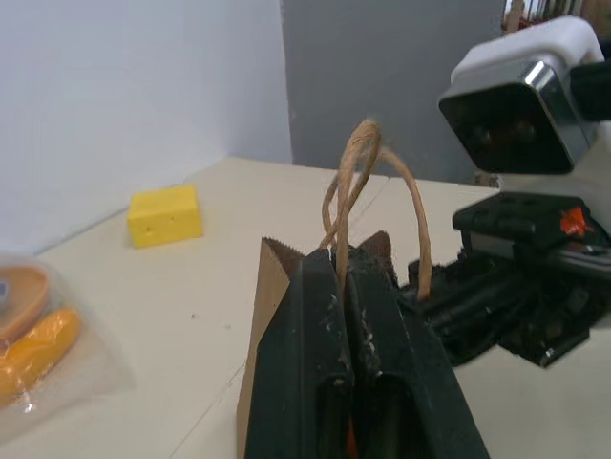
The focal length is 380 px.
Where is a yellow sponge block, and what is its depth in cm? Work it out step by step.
Location: (151, 224)
Opposite edges: (128, 222), (199, 209)
Apparent size = √((199 − 128)² + (222 − 209)²) = 72 px
Real size ≈ 10.5 cm
Depth = focal length × real size ÷ apparent size = 380 × 10.5 ÷ 72 = 55.4 cm
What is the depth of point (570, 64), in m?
0.119
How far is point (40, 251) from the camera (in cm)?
58.1
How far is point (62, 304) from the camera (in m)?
0.439
